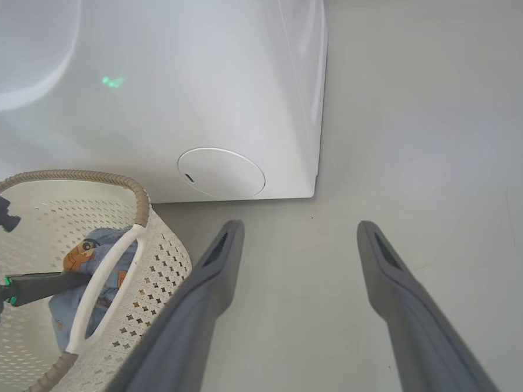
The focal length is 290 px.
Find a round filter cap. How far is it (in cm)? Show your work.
Position in the image: (222, 172)
Endpoints: (178, 159), (263, 187)
Apparent size = √((263 − 178)² + (187 − 159)²) = 89 px
Real size ≈ 10.6 cm
Distance from the camera = focal length × real size / apparent size = 290 × 10.6 / 89 = 34.5 cm
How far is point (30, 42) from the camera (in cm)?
23.4
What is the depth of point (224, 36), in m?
0.198
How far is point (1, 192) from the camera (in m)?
0.347
